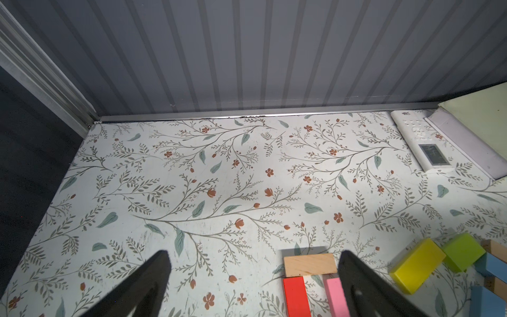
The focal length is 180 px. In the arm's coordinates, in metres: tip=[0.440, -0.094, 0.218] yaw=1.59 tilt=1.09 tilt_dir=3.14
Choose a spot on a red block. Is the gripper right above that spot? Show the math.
Red block: pixel (296, 299)
Going straight down, the gripper lands at: (248, 281)
Offset right in the image ≈ 0.064 m
Offset up in the image ≈ -0.020 m
Image right, in the arm's axes = (cos(yaw), sin(yaw)) = (cos(1.59), sin(1.59)) = (-0.019, 1.000)
Image up, in the arm's axes = (-sin(yaw), cos(yaw)) = (-1.000, -0.019)
Move = offset right × image right + offset up × image up = 0.064 × (-0.019, 1.000) + (-0.020) × (-1.000, -0.019) = (0.019, 0.064) m
Goal = tip + move = (0.440, -0.094) + (0.019, 0.064) = (0.459, -0.030) m
Length of the move = √(0.019² + 0.064²) = 0.067 m
Lined up (within 0.02 m)? 0.067 ≥ 0.02, so no
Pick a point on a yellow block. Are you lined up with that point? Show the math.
Yellow block: pixel (414, 269)
Going straight down, the gripper lands at: (248, 281)
Offset right in the image ≈ 0.242 m
Offset up in the image ≈ 0.011 m
Image right, in the arm's axes = (cos(yaw), sin(yaw)) = (cos(1.59), sin(1.59)) = (-0.019, 1.000)
Image up, in the arm's axes = (-sin(yaw), cos(yaw)) = (-1.000, -0.019)
Move = offset right × image right + offset up × image up = 0.242 × (-0.019, 1.000) + 0.011 × (-1.000, -0.019) = (-0.016, 0.242) m
Goal = tip + move = (0.440, -0.094) + (-0.016, 0.242) = (0.424, 0.148) m
Length of the move = √((-0.016)² + 0.242²) = 0.243 m
Lined up (within 0.02 m)? 0.243 ≥ 0.02, so no
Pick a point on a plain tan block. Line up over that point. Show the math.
Plain tan block: pixel (314, 264)
Going straight down, the gripper lands at: (248, 281)
Offset right in the image ≈ 0.095 m
Offset up in the image ≈ 0.017 m
Image right, in the arm's axes = (cos(yaw), sin(yaw)) = (cos(1.59), sin(1.59)) = (-0.019, 1.000)
Image up, in the arm's axes = (-sin(yaw), cos(yaw)) = (-1.000, -0.019)
Move = offset right × image right + offset up × image up = 0.095 × (-0.019, 1.000) + 0.017 × (-1.000, -0.019) = (-0.019, 0.095) m
Goal = tip + move = (0.440, -0.094) + (-0.019, 0.095) = (0.421, 0.001) m
Length of the move = √((-0.019)² + 0.095²) = 0.097 m
Lined up already (within 0.02 m)? 0.097 ≥ 0.02, so no
